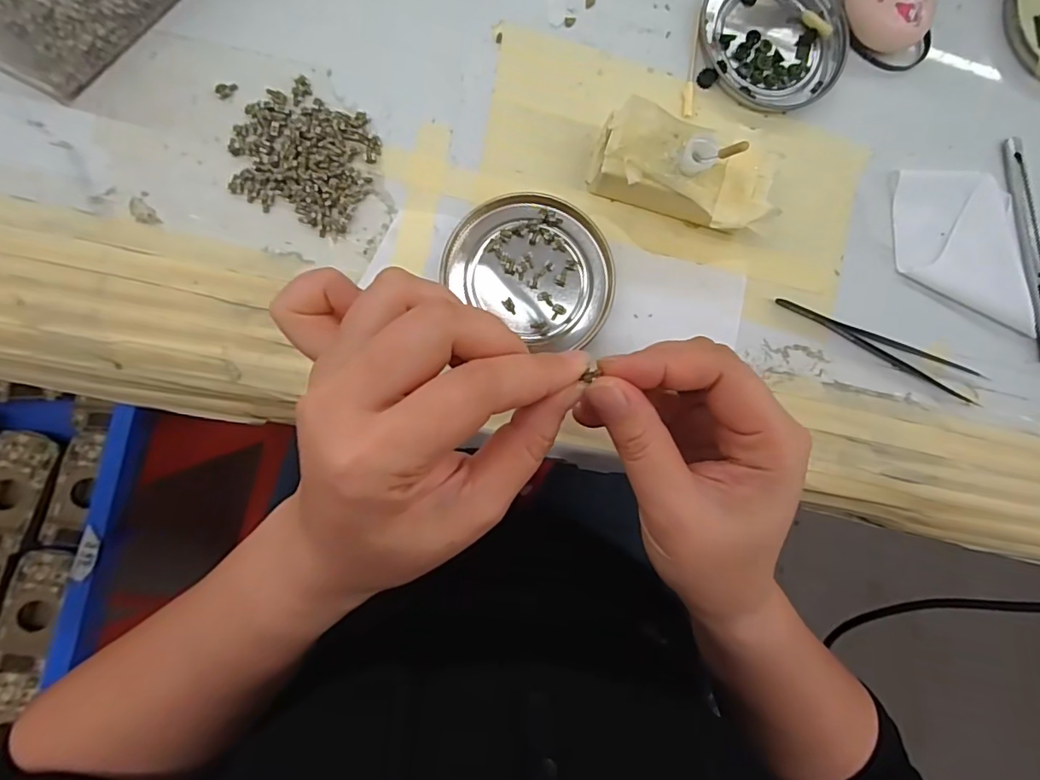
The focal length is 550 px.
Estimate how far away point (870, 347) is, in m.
0.288
